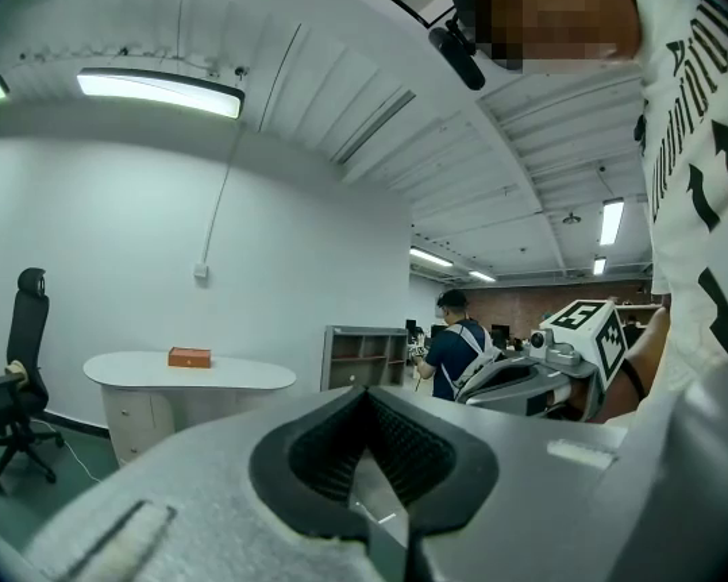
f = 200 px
Measured from the camera, the small orange box located at (189,358) is 1.0 m away.
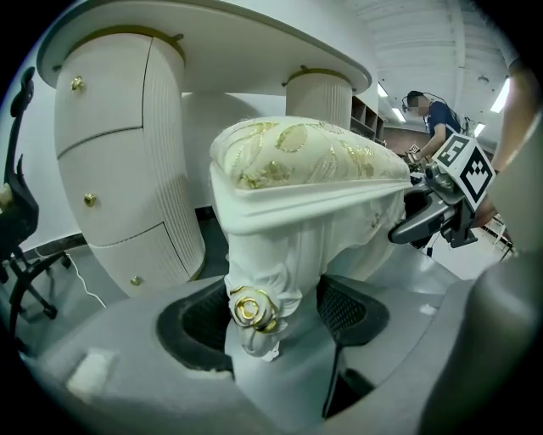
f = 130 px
Measured from the camera, pixel (202,161) is 0.9 m away.
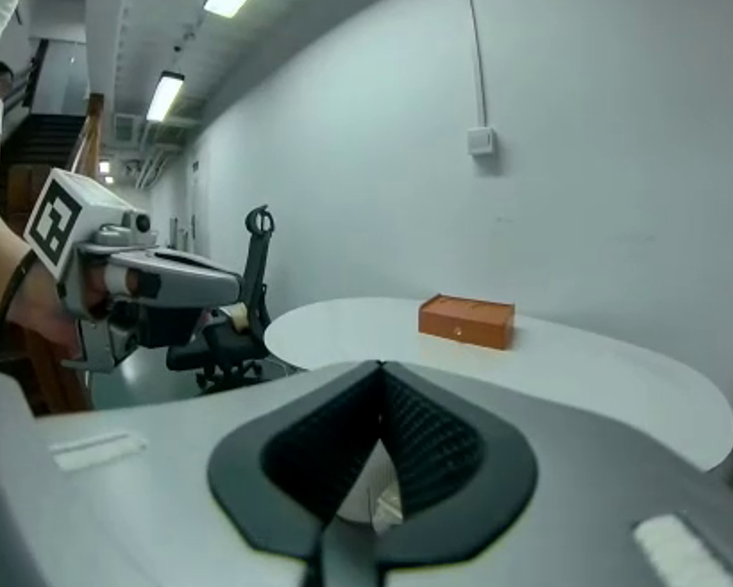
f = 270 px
Measured from the camera, pixel (252,190) is 2.0 m away.
